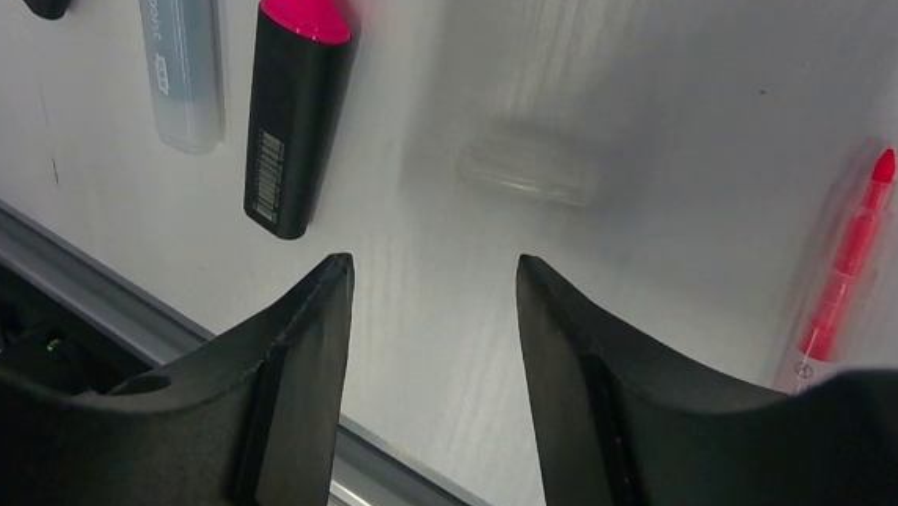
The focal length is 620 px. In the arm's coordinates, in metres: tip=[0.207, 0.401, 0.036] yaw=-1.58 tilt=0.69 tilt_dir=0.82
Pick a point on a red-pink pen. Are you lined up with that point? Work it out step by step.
Red-pink pen: pixel (809, 360)
Where the gripper would land if lowered vertically: (483, 228)
Gap right in the image ≈ 0.082 m
Gap up in the image ≈ -0.013 m
Image right, in the arm's axes = (cos(yaw), sin(yaw)) = (cos(-1.58), sin(-1.58)) = (-0.009, -1.000)
Image up, in the arm's axes = (-sin(yaw), cos(yaw)) = (1.000, -0.009)
Move = gap right · image right + gap up · image up = 0.082 · (-0.009, -1.000) + (-0.013) · (1.000, -0.009) = (-0.014, -0.082) m
New position = tip + move = (0.207, 0.401) + (-0.014, -0.082) = (0.193, 0.319) m
Length of the move = √((-0.014)² + (-0.082)²) = 0.083 m
Lined up (within 0.02 m)? 0.083 ≥ 0.02, so no
